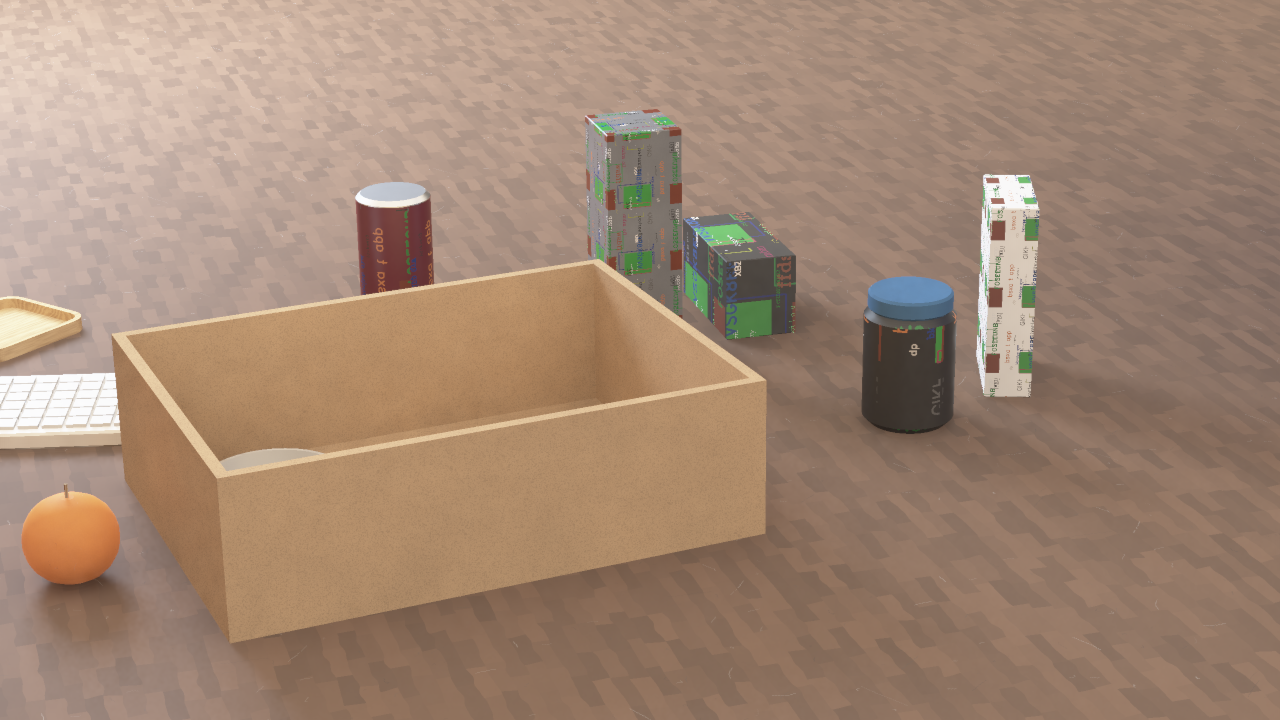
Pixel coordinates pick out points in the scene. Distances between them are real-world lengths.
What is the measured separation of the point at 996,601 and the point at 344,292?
0.83m

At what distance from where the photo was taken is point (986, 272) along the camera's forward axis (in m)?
2.03

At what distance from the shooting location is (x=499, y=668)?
1614 millimetres

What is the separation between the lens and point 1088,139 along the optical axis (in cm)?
276.1

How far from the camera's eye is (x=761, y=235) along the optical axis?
87.42 inches

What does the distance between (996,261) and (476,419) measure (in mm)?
440

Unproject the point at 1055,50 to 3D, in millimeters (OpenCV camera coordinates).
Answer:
(527, -393, 3144)

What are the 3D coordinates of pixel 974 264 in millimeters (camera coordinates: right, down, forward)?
(319, -91, 2363)

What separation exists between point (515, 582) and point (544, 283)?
1.122 ft

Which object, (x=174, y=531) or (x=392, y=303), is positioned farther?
(x=392, y=303)

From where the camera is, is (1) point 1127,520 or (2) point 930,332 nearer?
(1) point 1127,520

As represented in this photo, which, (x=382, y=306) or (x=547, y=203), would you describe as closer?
(x=382, y=306)

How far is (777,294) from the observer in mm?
2177

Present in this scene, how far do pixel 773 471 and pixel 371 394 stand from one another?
0.33m

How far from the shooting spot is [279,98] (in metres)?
2.97

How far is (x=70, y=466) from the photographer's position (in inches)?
76.09

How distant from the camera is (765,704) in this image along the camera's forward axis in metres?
1.56

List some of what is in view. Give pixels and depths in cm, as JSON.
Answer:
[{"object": "jar", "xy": [909, 355], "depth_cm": 194.5}, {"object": "box", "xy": [739, 275], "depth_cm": 216.0}]
